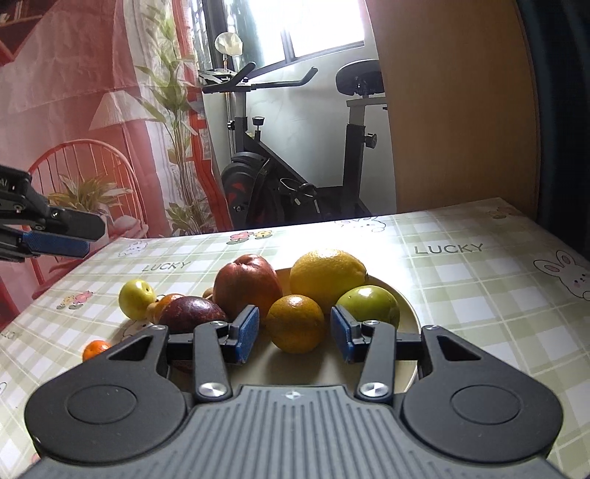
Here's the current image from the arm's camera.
the lemon at pixel 326,275 distance from lens = 21 cm.
can see the cream plate = Yes.
pixel of the green fruit = 369,303
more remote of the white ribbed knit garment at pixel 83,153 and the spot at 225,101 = Not in this picture.
